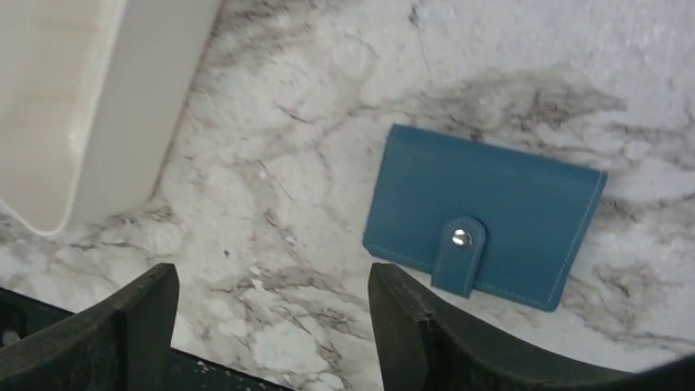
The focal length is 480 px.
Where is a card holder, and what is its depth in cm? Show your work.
Pixel: (481, 214)
Endpoints: (374, 196), (578, 244)
Size in pixels = √((578 − 374)² + (244 − 196)²) = 210 px
True size ≈ 10.2 cm
Depth = focal length × true size / size in pixels = 480 × 10.2 / 210 = 23.3 cm
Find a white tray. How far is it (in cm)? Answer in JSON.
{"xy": [114, 27], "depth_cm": 24.3}
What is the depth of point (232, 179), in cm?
32.8
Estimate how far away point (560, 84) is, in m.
0.230
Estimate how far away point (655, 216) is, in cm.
22.3
